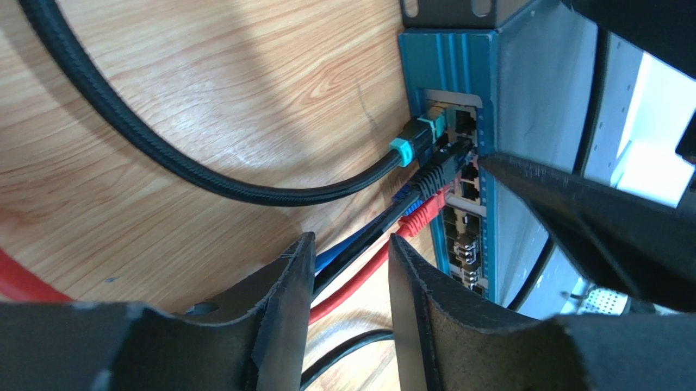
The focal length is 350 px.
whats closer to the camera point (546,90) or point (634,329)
point (634,329)
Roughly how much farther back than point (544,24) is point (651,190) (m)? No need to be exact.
around 0.66 m
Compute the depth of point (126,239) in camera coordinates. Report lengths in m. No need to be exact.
around 0.10 m
